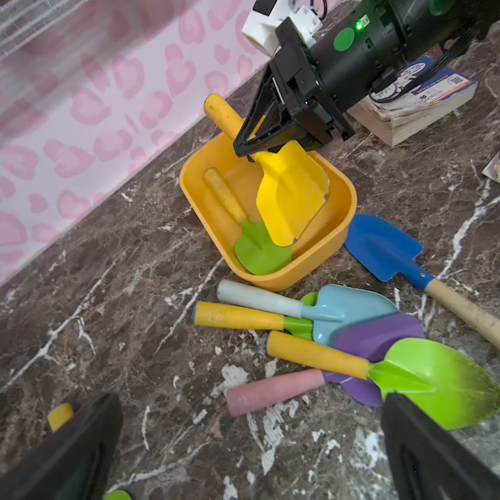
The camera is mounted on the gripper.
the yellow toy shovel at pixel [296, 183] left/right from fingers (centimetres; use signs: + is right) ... 5
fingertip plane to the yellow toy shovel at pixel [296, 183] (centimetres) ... 21
